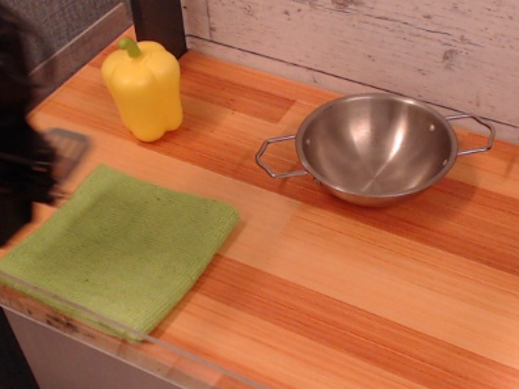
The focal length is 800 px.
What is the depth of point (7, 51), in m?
0.356
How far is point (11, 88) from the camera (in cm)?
36.6
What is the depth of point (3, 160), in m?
0.365
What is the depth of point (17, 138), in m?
0.360
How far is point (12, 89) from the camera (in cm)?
36.7
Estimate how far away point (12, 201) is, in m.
0.372
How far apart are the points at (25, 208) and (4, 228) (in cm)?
1.8
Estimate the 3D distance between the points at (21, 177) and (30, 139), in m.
0.020
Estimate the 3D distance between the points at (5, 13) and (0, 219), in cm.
9.5
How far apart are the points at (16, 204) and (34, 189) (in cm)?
1.6
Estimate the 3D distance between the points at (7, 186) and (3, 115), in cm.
3.3
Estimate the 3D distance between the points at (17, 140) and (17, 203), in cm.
3.3
